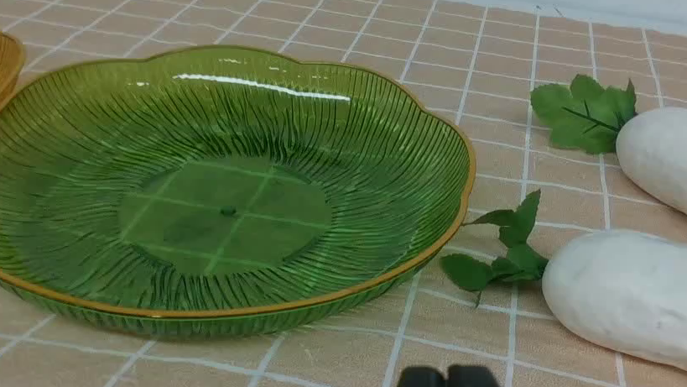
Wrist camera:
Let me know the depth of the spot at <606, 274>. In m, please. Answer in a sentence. Along the camera's viewing axis, the spot at <606, 274> is 0.33 m out.
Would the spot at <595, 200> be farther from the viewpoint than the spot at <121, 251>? Yes.
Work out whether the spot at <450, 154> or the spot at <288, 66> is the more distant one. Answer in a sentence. Between the spot at <288, 66> and the spot at <450, 154>, the one that lies farther from the camera is the spot at <288, 66>.
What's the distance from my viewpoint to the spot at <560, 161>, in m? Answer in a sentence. The camera's distance to the spot at <560, 161> comes out to 0.48 m.
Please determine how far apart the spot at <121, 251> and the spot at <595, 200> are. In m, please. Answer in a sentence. The actual distance between the spot at <121, 251> and the spot at <595, 200> is close to 0.27 m.
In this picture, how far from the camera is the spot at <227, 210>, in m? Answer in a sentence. The range from the camera to the spot at <227, 210> is 0.41 m.
